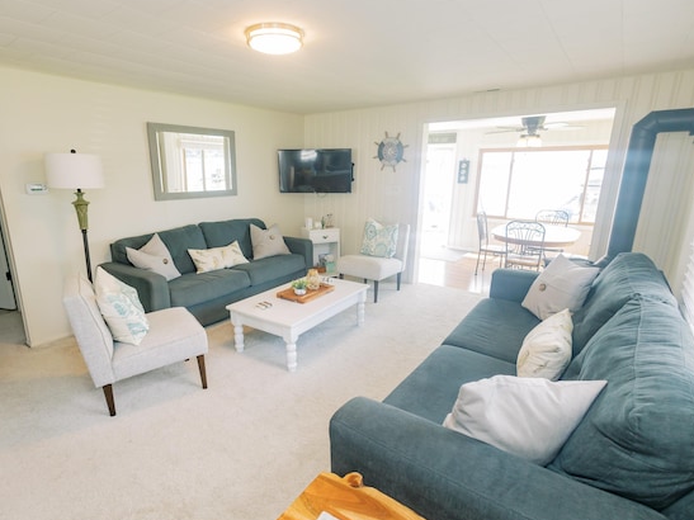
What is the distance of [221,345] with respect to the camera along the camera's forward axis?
10.2 feet

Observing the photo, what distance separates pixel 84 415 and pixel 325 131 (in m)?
4.52

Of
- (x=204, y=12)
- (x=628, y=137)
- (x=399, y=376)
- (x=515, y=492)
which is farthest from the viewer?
(x=628, y=137)

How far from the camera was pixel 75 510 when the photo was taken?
1540 millimetres

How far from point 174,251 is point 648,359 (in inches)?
150

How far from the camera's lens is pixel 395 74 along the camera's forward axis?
10.4ft

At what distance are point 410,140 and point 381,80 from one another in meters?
1.38

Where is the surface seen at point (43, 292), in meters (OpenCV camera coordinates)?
(-2.73, 0.29, 3.05)

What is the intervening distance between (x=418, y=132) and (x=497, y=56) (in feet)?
6.10

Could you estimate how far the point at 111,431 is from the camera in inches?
79.7

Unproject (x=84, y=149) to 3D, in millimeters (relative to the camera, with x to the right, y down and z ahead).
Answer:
(-2454, -1034, 3196)

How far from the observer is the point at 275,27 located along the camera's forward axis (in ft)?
6.78

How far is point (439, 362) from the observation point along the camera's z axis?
2.00 m

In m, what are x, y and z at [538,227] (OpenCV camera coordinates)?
(2.72, -0.46, 5.30)

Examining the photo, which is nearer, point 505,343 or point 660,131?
point 505,343

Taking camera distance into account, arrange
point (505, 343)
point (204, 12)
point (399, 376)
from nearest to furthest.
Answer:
1. point (204, 12)
2. point (505, 343)
3. point (399, 376)

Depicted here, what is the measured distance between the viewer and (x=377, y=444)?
111 cm

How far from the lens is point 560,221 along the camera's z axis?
22.3 feet

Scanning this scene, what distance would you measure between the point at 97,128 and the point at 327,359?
3.05 m

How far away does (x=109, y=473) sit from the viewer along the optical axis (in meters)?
1.74

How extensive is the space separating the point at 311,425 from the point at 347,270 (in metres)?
2.53

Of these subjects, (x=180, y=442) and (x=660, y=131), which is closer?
(x=180, y=442)

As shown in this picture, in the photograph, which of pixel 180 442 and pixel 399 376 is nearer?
pixel 180 442
